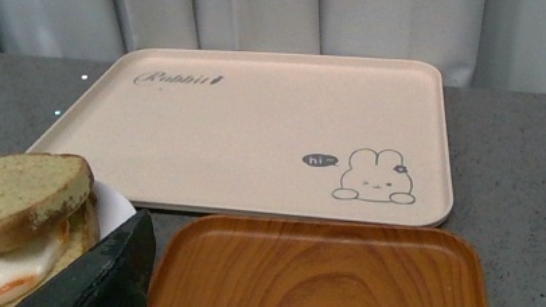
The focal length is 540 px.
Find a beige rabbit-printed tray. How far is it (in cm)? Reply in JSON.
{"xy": [334, 138], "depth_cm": 51.0}
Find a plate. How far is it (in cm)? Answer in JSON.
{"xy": [114, 210], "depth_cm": 37.4}
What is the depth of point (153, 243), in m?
0.099
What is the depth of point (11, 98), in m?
0.585
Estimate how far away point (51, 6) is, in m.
0.625
